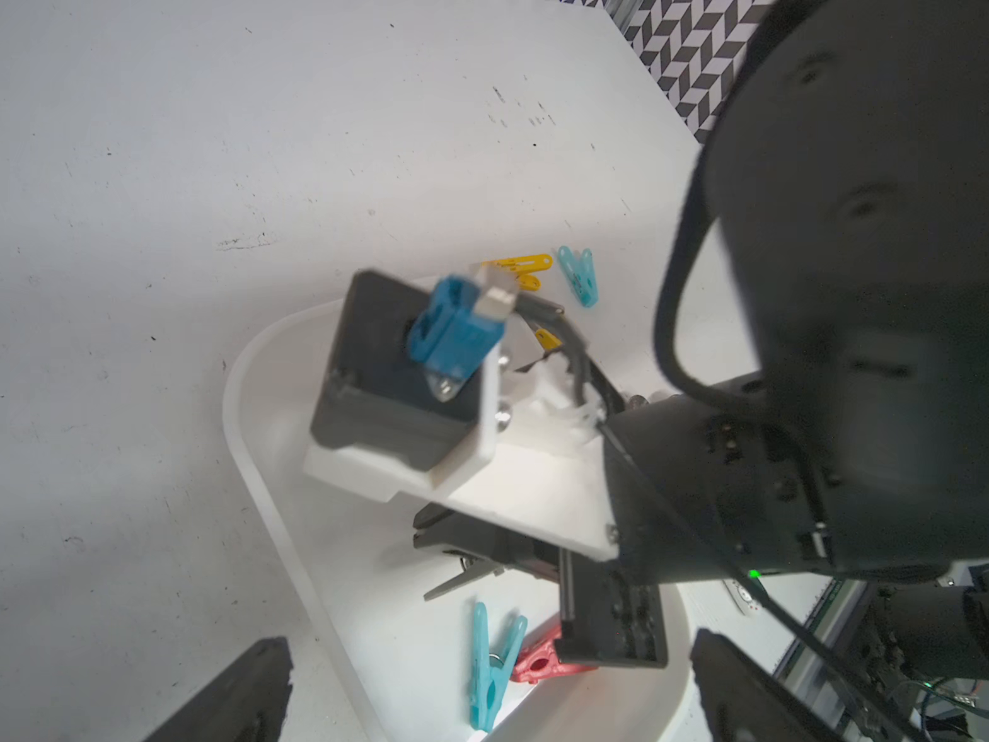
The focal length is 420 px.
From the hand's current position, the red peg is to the right.
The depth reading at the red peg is 9.8 in.
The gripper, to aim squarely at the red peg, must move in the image down.
